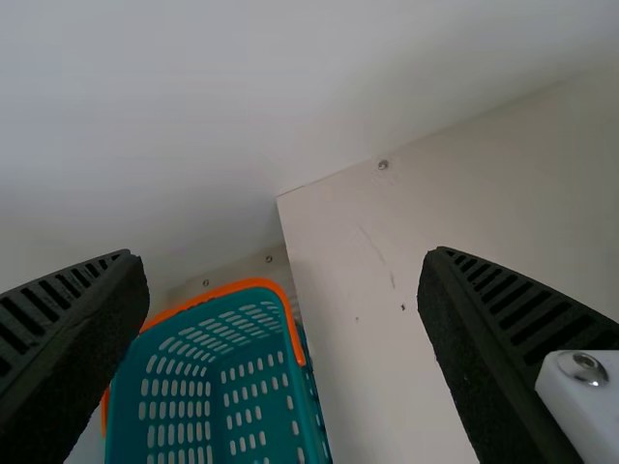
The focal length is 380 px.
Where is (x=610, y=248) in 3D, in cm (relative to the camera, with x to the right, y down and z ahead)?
(32.9, 2.5, 40.7)

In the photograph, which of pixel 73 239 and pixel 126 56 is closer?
pixel 126 56

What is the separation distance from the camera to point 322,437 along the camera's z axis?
1.341ft

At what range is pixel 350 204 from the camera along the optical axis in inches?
21.14

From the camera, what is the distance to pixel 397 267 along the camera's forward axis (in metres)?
0.478

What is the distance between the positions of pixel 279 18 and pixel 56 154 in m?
0.295

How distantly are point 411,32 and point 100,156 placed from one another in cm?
37.9

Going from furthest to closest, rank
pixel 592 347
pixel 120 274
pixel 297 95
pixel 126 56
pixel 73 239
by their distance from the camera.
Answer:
1. pixel 73 239
2. pixel 297 95
3. pixel 126 56
4. pixel 120 274
5. pixel 592 347

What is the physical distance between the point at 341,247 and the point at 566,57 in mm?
372

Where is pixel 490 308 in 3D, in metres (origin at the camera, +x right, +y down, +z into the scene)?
(0.042, 0.019, 0.086)

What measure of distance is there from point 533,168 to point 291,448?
51.4 cm

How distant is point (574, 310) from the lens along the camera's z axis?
0.262 feet

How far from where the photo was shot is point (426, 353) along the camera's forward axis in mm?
426

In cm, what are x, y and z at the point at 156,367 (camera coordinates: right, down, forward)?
(-22.1, 20.5, 54.1)

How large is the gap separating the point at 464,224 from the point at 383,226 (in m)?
0.102

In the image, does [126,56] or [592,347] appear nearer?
[592,347]

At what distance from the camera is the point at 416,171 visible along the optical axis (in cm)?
52.4

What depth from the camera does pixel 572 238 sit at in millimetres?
425

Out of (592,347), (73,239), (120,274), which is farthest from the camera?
(73,239)

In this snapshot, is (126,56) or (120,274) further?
(126,56)

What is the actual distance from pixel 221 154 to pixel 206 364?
35.8 centimetres

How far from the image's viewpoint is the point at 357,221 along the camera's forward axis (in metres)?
0.522

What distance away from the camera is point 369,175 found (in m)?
0.545
